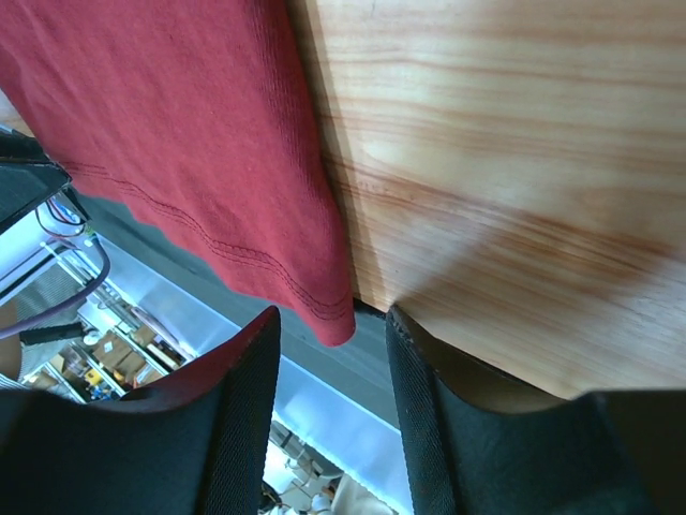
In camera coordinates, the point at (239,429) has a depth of 3.1 inches.
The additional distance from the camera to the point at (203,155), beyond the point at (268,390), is 1.0 inches.
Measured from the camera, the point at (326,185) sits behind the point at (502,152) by 1.5 inches.
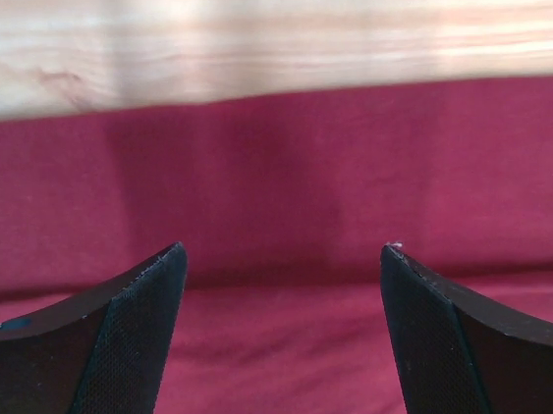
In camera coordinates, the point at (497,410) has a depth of 2.6 inches.
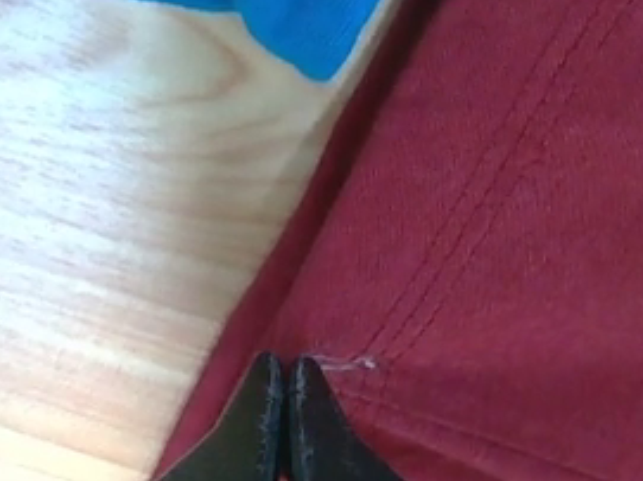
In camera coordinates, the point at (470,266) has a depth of 6.1 inches.
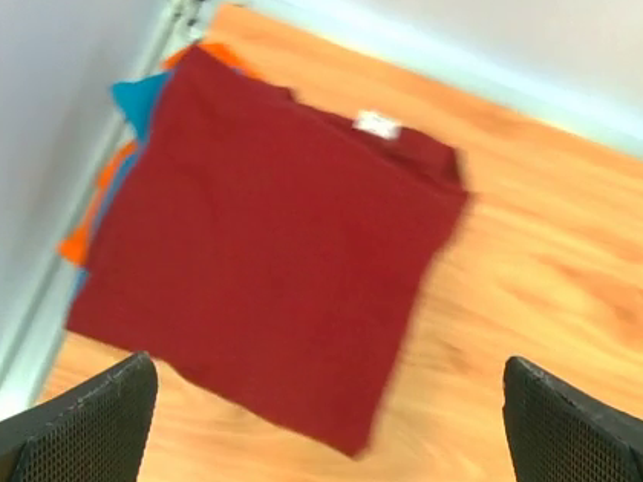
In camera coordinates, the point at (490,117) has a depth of 21.7 inches.
